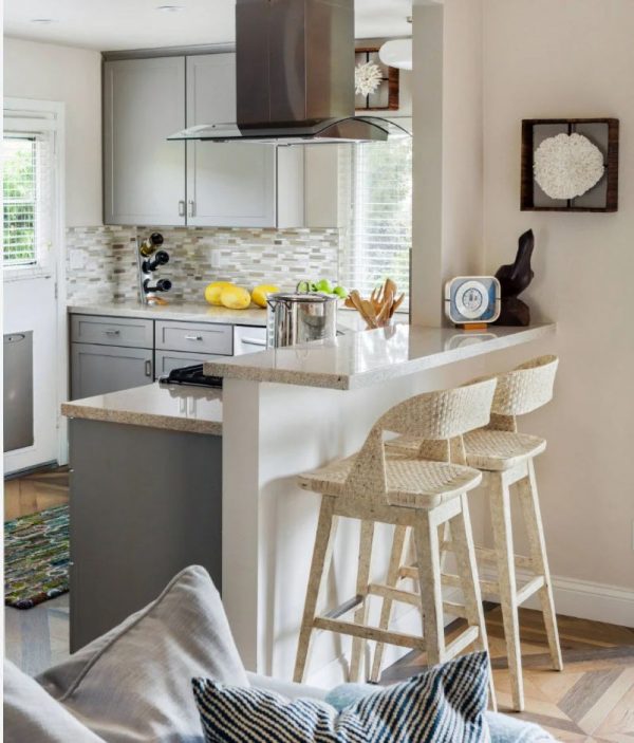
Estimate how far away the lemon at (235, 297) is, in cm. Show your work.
Edges: (219, 297), (251, 297)
Actual span ≈ 17.8 cm
Span in the image = 251 − 219 = 32 px
Focal length ≈ 1100 px
Depth = focal length × actual span / span in the image = 1100 × 17.8 / 32 = 611.9 cm
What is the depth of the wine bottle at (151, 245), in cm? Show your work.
Edges: (140, 254), (162, 235)
Actual span ≈ 18.2 cm
Span in the image = √((162 − 140)² + (254 − 235)²) = 29 px
Depth = focal length × actual span / span in the image = 1100 × 18.2 / 29 = 690.3 cm
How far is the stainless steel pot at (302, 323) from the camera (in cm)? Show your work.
Edges: (267, 320), (336, 320)
Actual span ≈ 22.2 cm
Span in the image = 336 − 267 = 69 px
Depth = focal length × actual span / span in the image = 1100 × 22.2 / 69 = 353.9 cm
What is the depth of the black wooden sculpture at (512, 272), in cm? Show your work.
Edges: (526, 231), (524, 327)
Actual span ≈ 34.6 cm
Span in the image = √((526 − 524)² + (327 − 231)²) = 96 px
Depth = focal length × actual span / span in the image = 1100 × 34.6 / 96 = 396.5 cm
